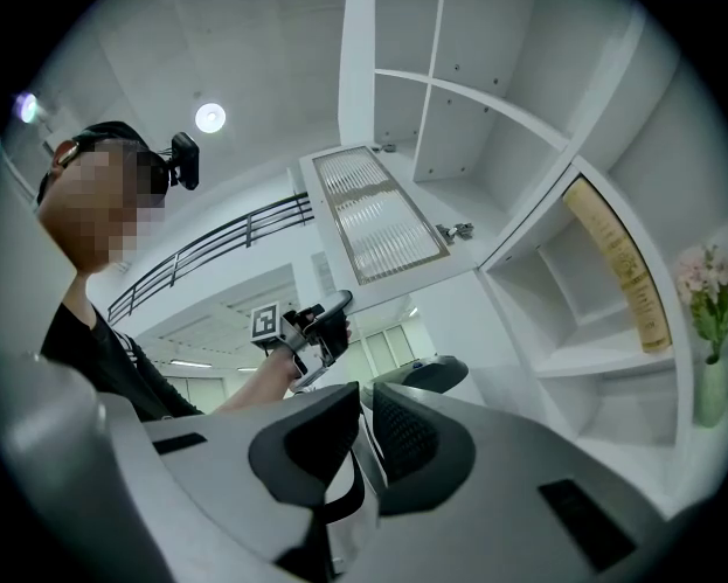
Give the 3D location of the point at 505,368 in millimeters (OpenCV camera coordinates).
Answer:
(668, 362, 658)

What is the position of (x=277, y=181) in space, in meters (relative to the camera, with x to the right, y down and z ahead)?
(-1.848, -2.359, 3.213)

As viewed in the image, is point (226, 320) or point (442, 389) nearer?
point (442, 389)

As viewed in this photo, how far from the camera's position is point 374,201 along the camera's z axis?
449 mm

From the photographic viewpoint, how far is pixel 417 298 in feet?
4.801

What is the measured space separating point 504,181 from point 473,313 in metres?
0.615

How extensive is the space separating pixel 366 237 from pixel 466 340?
2.914 ft

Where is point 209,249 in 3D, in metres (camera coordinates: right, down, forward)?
(-2.481, -0.688, 2.273)

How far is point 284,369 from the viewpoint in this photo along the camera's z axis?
0.916 feet

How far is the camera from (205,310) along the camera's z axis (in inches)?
75.83

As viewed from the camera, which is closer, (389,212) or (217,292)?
(389,212)

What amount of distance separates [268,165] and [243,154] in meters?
0.560

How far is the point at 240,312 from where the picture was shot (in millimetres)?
2785

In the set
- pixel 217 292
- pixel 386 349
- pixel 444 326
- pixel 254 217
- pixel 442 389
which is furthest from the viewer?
pixel 386 349

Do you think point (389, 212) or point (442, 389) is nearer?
point (389, 212)

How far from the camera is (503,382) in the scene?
0.686 metres

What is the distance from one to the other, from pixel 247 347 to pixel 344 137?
17.098ft

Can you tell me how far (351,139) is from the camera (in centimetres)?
161.2

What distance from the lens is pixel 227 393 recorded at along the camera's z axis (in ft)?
15.917

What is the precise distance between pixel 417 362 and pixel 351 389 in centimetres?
72.5

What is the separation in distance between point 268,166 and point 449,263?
4.256 meters

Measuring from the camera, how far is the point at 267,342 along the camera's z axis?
0.934 feet

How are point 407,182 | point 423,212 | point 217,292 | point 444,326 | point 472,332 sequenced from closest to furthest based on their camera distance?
point 423,212, point 407,182, point 472,332, point 444,326, point 217,292
